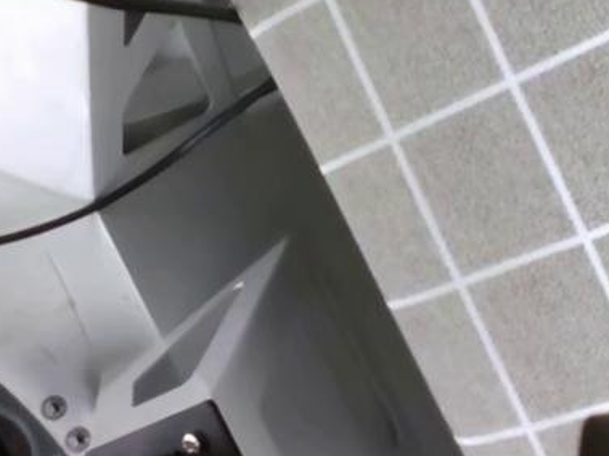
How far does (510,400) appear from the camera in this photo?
0.307 meters

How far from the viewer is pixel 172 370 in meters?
0.431

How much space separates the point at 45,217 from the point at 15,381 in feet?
0.283

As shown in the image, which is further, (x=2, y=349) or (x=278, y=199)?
(x=278, y=199)

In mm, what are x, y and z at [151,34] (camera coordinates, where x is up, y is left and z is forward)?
(90, 71, 450)

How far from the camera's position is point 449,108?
29.2 centimetres

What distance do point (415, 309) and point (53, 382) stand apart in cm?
21.3

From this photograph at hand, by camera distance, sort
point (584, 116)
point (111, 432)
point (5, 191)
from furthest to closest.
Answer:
point (5, 191), point (111, 432), point (584, 116)

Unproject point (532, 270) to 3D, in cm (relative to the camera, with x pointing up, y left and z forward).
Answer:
(-1.3, -6.8, 29.3)

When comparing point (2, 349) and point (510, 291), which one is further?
point (2, 349)

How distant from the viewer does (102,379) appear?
497mm

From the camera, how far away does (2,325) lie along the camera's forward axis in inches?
20.88

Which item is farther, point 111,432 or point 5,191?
point 5,191

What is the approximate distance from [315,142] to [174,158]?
20.3 cm

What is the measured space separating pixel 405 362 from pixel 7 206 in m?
0.255

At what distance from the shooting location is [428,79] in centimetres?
29.2

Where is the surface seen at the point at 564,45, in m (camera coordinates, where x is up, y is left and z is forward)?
(0.050, -0.072, 0.272)

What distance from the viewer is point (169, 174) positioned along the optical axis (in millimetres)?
522

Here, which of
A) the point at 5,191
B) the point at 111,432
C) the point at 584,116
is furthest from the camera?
the point at 5,191

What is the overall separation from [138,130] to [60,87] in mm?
76

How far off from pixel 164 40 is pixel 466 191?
8.91 inches

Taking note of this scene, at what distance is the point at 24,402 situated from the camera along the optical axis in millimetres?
447

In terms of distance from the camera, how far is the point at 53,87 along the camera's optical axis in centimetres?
42.8
